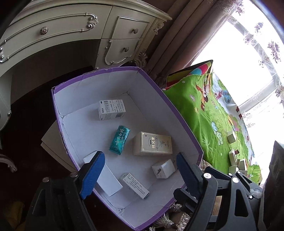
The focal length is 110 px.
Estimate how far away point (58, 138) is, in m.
0.219
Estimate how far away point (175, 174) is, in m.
0.258
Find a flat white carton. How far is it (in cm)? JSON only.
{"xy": [108, 179], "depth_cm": 17.7}
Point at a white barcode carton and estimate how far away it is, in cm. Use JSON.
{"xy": [111, 109], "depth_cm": 27.3}
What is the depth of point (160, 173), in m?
0.259
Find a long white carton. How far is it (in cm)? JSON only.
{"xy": [134, 185], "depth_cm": 22.0}
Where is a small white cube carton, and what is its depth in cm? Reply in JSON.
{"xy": [163, 168], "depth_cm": 25.4}
